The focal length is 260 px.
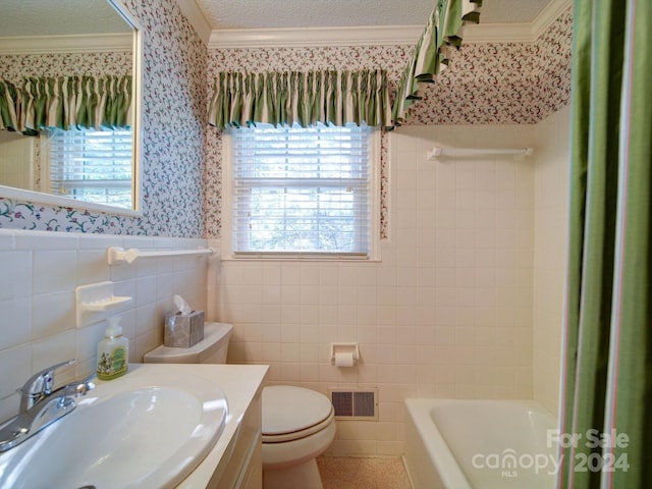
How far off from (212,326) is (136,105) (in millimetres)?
1082

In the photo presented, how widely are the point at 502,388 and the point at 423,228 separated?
107 centimetres

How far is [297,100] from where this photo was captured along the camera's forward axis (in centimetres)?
152

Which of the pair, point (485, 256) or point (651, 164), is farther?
point (485, 256)

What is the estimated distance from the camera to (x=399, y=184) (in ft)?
5.19

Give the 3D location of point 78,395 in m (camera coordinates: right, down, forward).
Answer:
(-0.62, 0.38, 0.65)

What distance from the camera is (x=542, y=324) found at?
1489mm

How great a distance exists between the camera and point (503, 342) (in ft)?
5.11

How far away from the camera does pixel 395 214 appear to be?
158cm

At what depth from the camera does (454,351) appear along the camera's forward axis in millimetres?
1560

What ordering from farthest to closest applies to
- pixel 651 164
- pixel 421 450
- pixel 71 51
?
pixel 421 450, pixel 71 51, pixel 651 164

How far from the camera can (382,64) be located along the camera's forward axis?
5.13 feet

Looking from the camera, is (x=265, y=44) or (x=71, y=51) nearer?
(x=71, y=51)

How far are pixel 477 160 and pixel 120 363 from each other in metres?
1.94

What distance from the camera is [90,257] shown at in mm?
809

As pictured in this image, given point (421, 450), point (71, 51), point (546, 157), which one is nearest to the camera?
point (71, 51)

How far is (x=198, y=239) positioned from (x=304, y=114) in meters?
0.96

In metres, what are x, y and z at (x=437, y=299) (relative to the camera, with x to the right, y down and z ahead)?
(0.67, 0.33, 1.56)

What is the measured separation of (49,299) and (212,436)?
0.59 metres

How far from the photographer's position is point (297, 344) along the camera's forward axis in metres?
1.58

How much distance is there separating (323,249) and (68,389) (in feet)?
3.99

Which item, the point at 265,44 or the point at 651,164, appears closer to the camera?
the point at 651,164

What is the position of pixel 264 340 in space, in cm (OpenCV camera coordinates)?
(-38, 59, 159)
